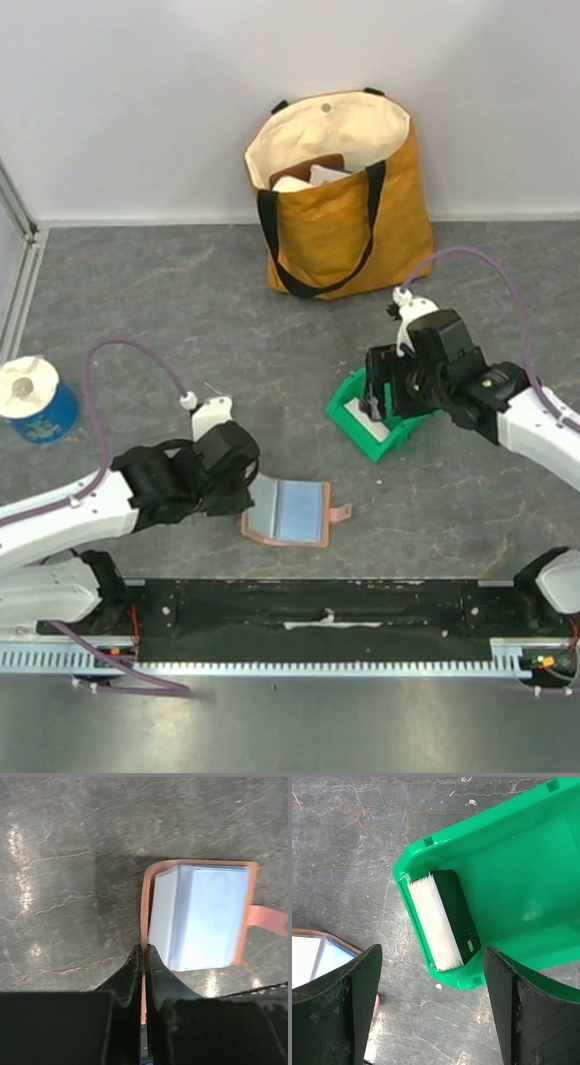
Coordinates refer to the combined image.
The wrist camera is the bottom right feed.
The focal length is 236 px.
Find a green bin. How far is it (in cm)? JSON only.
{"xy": [532, 879], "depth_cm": 23.3}
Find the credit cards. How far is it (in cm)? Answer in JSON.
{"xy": [445, 918], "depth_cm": 20.5}
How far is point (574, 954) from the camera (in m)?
0.161
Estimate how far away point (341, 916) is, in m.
0.298
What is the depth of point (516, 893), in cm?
23.9
